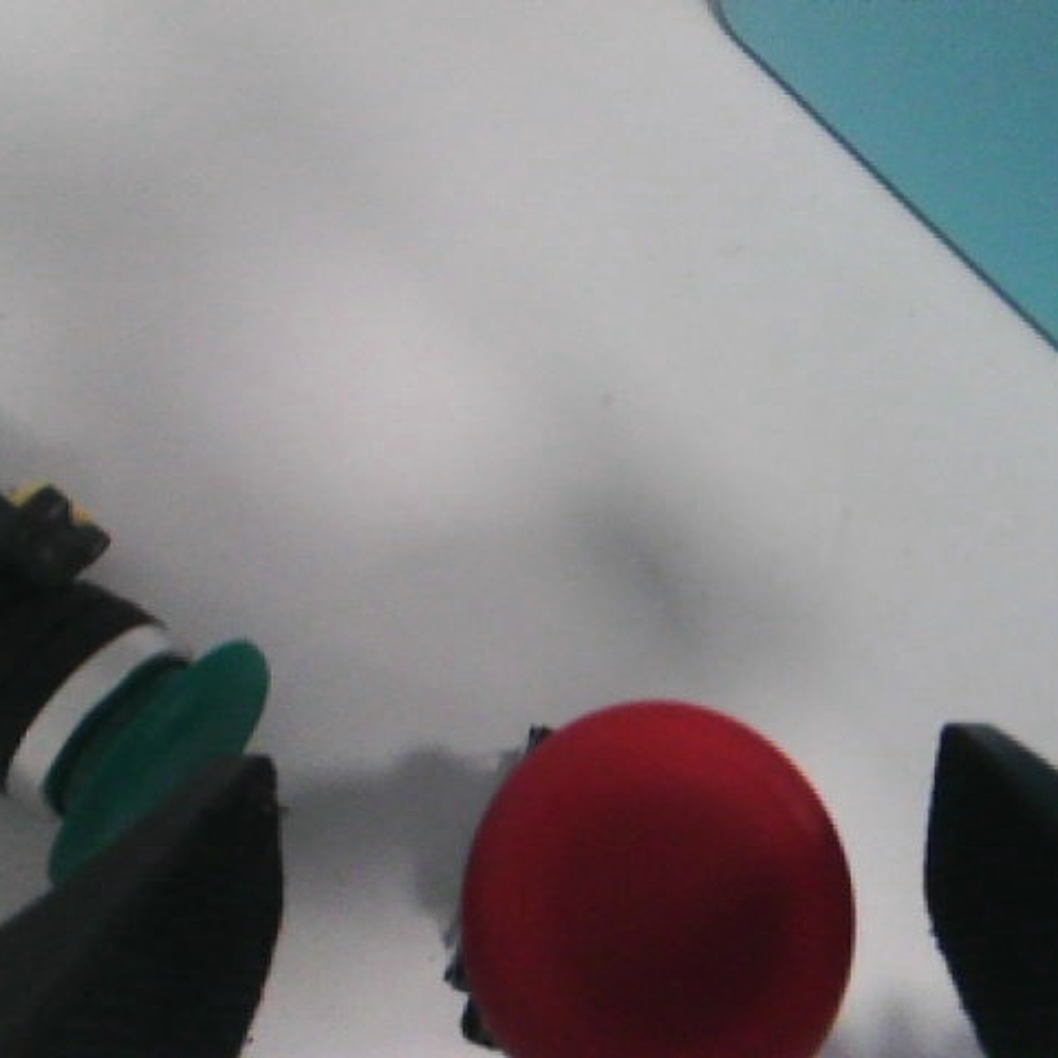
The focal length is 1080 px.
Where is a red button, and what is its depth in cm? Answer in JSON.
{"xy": [662, 913], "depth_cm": 11.0}
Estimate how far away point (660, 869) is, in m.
0.111
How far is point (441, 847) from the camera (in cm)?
17.4
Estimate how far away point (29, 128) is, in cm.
19.3
